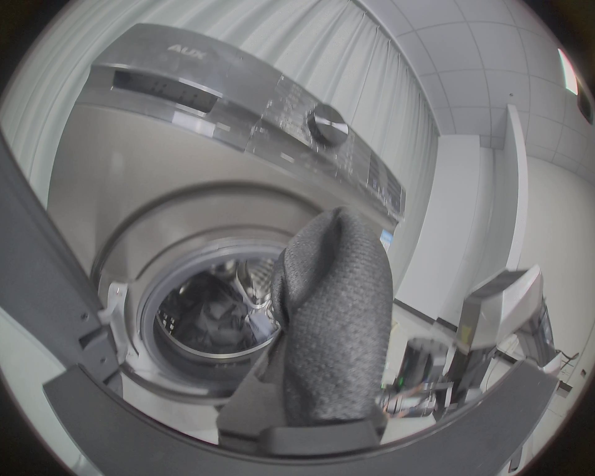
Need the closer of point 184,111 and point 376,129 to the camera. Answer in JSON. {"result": "point 184,111"}
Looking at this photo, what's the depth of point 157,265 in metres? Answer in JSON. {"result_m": 0.143}
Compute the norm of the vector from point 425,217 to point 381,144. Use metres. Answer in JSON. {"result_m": 1.577}
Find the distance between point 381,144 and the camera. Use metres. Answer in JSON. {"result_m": 1.049}
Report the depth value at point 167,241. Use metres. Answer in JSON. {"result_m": 0.145}
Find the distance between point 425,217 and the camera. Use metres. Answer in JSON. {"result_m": 1.954}
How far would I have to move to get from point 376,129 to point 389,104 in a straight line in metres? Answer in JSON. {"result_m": 0.397}
